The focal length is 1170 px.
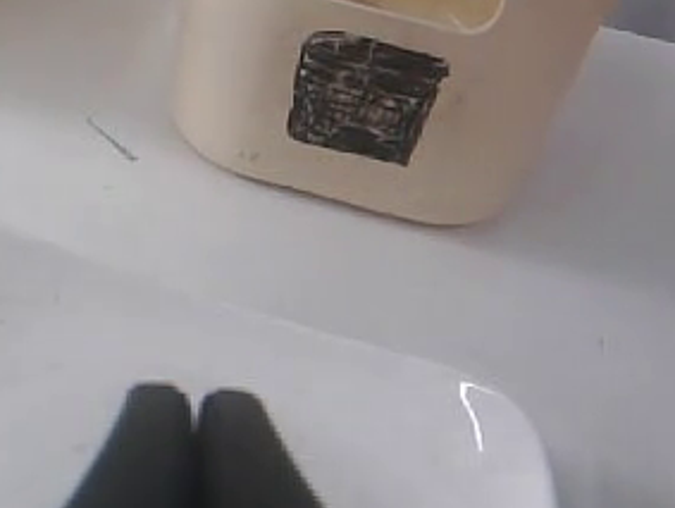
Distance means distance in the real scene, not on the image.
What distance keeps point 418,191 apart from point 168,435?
0.382 m

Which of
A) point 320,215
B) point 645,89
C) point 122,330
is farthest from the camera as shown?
point 645,89

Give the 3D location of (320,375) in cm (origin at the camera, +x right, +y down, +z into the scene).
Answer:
(-0.6, 3.9, 38.8)

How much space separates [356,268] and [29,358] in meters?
0.143

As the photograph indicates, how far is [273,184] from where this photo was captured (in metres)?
0.493

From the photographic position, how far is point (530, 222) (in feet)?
1.700

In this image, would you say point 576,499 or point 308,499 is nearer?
point 308,499

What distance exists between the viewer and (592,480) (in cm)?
39.5

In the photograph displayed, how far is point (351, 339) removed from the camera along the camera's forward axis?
392mm

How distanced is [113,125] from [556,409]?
0.722 feet

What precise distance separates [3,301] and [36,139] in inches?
4.84

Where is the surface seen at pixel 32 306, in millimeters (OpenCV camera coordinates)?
(-100, 18, 380)

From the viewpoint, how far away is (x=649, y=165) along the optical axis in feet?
1.921

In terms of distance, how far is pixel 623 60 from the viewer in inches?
26.83

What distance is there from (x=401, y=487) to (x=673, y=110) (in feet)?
1.147

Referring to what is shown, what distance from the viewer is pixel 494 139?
0.462 meters

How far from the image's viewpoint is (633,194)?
0.558 metres

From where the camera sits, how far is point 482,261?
1.588 feet

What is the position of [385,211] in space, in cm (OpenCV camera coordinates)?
(1.9, -1.8, 49.0)

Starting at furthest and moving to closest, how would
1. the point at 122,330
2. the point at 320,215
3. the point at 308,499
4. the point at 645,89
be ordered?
the point at 645,89, the point at 320,215, the point at 122,330, the point at 308,499

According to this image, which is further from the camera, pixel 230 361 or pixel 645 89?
pixel 645 89

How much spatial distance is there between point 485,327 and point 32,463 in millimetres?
184

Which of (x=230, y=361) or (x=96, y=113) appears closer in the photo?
(x=230, y=361)
